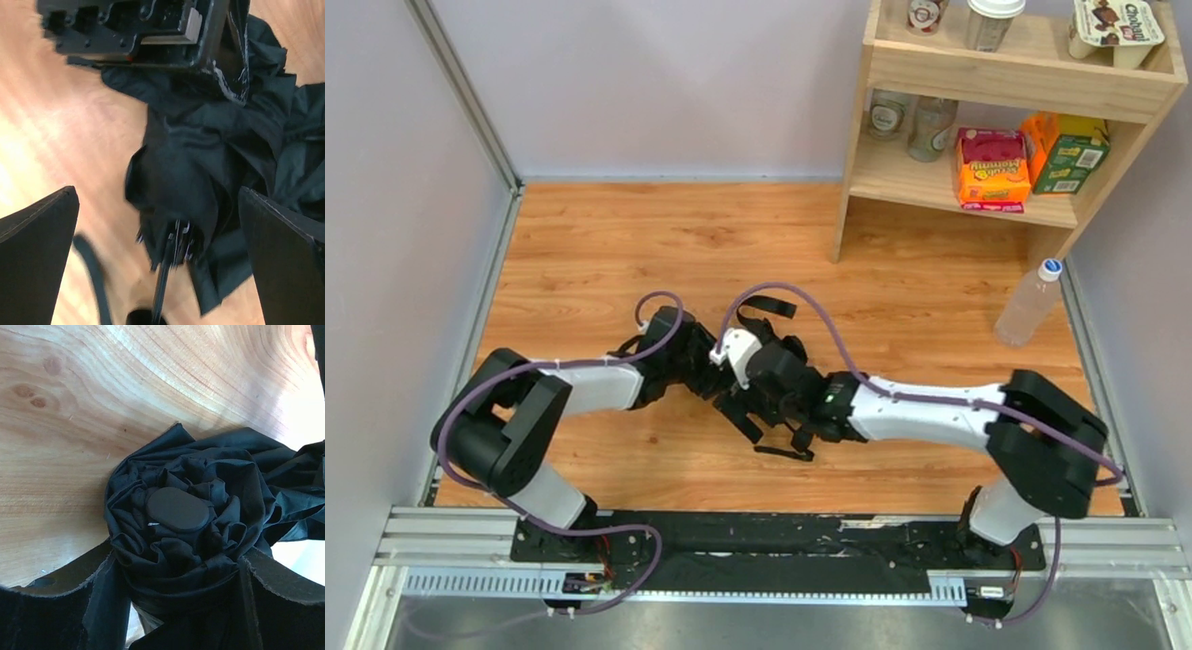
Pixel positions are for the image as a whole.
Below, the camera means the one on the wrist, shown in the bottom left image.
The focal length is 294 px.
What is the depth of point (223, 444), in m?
0.16
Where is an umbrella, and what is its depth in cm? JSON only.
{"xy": [191, 481], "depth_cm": 12.9}
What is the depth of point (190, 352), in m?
0.12
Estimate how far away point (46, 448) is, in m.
0.10
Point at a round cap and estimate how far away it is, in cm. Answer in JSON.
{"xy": [178, 509], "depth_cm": 10.9}
